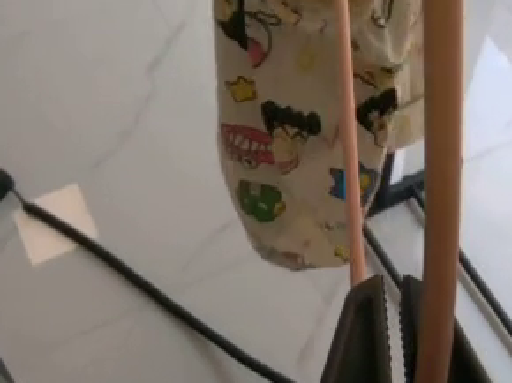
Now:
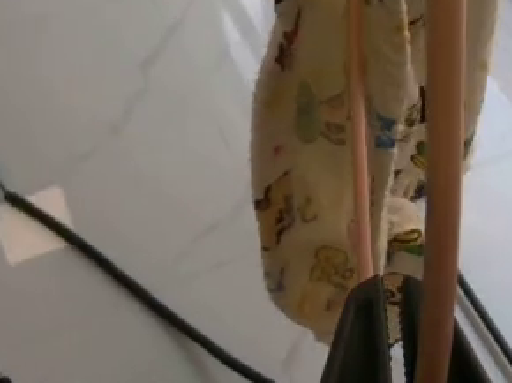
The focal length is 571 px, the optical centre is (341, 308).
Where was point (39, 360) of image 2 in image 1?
[62, 365]
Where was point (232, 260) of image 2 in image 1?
[244, 259]
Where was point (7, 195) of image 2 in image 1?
[26, 205]
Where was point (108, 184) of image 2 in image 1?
[121, 190]
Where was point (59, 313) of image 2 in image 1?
[81, 318]
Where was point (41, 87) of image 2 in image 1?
[52, 96]
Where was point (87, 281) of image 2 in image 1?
[106, 286]
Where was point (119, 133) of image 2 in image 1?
[129, 138]
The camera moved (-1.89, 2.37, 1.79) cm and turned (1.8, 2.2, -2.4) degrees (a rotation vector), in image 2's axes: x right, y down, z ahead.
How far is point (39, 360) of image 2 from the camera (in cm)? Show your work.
Match in image 1: (62, 365)
Lens distortion: small
Without the rotation = (62, 365) rotated by (-1.8, -2.2, 2.4) degrees = (31, 372)
Disparity in y = 372 − 360 = 12 px
Pixels from centre = 372 − 308 = 64 px
Depth = (focal length × move down − pixels from centre × move ahead) / disparity = (571 × 2.37 − 64 × 1.79) / 12 = (1353.27 − 114.56) / 12 = 1238.71 / 12 = 103.2 cm
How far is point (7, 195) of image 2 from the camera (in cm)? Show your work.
Match in image 1: (26, 205)
Lens distortion: small
Without the rotation = (26, 205) rotated by (-1.8, -2.2, 2.4) degrees = (3, 208)
Disparity in y = 208 − 195 = 13 px
Pixels from centre = 208 − 308 = -100 px
Depth = (focal length × move down − pixels from centre × move ahead) / disparity = (571 × 2.37 − (-100) × 1.79) / 13 = (1353.27 − (-179)) / 13 = 1532.27 / 13 = 117.9 cm
